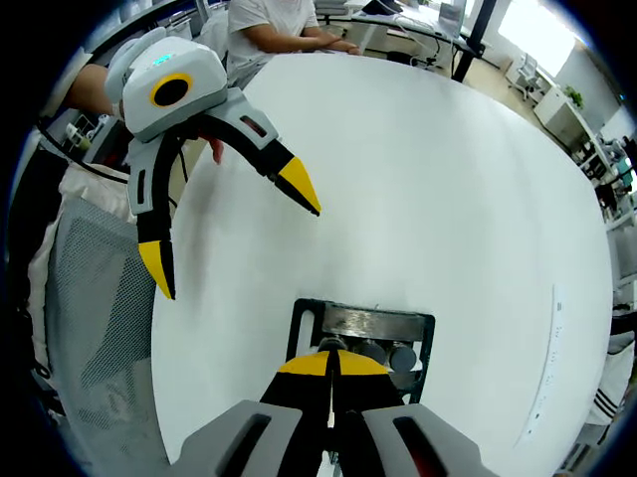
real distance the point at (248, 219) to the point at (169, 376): 227 millimetres
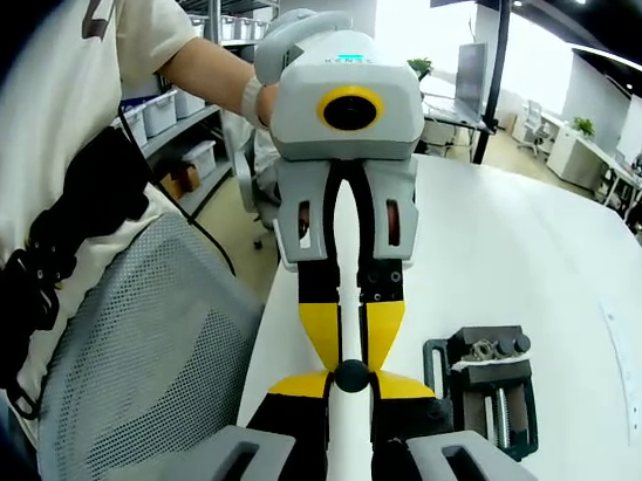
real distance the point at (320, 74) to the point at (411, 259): 102 millimetres
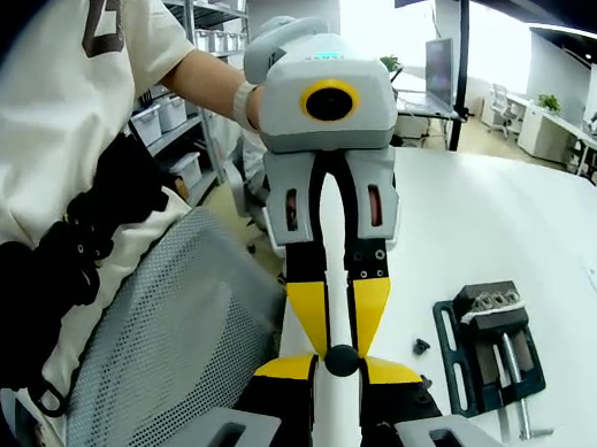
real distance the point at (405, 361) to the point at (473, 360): 78 millimetres
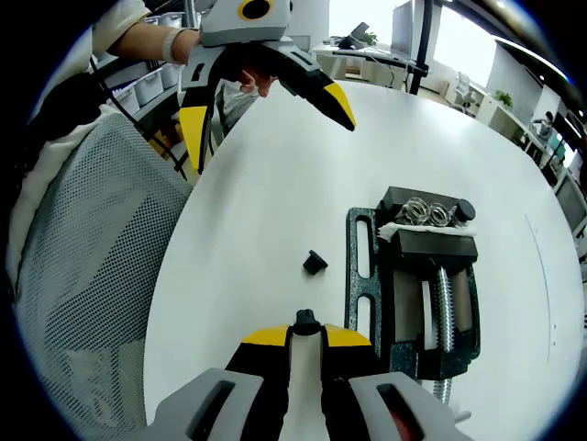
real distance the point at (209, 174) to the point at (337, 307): 215 millimetres
